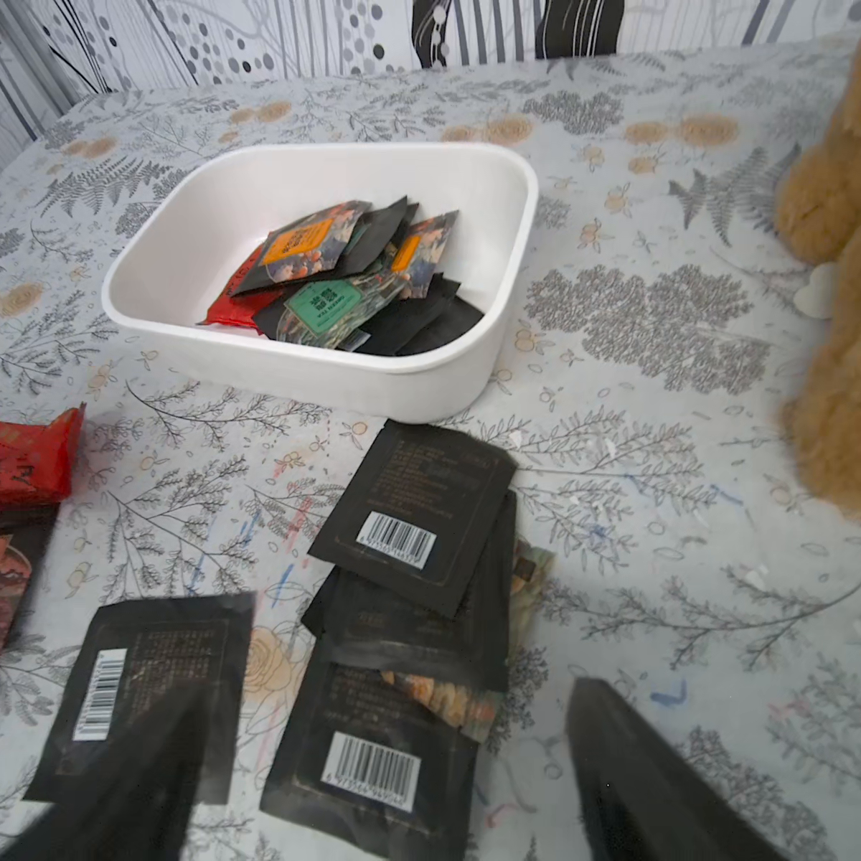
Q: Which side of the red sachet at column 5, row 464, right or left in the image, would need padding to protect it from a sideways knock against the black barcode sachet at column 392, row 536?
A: right
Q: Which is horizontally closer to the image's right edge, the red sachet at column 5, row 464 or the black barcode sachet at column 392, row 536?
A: the black barcode sachet
